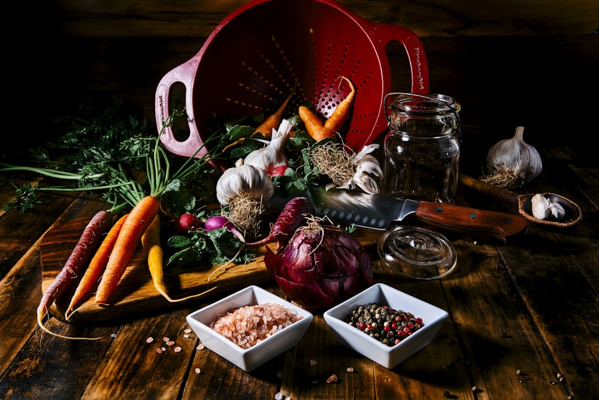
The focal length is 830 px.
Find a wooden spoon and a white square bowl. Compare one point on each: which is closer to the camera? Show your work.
Wooden spoon: pixel (526, 201), depth ≈ 95.6 cm
White square bowl: pixel (259, 349), depth ≈ 70.9 cm
Compare the depths: 70.9 < 95.6
Closer to the camera: white square bowl
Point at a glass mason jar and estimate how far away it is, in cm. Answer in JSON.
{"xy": [422, 147], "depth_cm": 97.9}
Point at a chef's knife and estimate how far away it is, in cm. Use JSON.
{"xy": [405, 208], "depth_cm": 91.8}
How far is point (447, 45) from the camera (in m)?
1.314
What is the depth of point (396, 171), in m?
1.004
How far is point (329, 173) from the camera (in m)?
0.959
